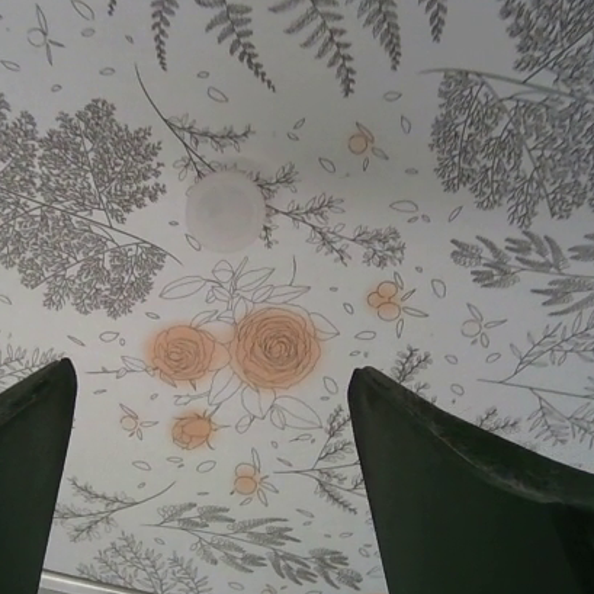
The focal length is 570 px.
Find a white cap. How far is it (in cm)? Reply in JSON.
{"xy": [225, 208], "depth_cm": 23.6}
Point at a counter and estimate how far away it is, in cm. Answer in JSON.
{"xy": [506, 131], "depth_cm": 22.2}
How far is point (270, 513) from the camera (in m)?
0.28
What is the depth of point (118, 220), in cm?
23.9
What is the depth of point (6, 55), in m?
0.22
